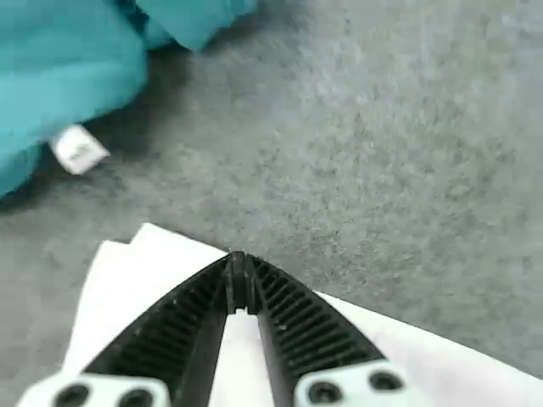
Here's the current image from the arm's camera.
Input: what depth is the point at (428, 35) at
A) 0.27 m
B) 0.18 m
Output: B) 0.18 m
Input: what depth is the point at (209, 193) at
A) 0.10 m
B) 0.16 m
C) 0.26 m
Output: B) 0.16 m
Input: what depth is the teal shirt at pixel (59, 69) at
A) 0.13 m
B) 0.26 m
Output: A) 0.13 m
Input: what depth is the white shirt at pixel (119, 288) at
A) 0.10 m
B) 0.15 m
C) 0.07 m
Output: B) 0.15 m
Input: what depth is the point at (309, 385) at
A) 0.11 m
B) 0.07 m
Output: B) 0.07 m
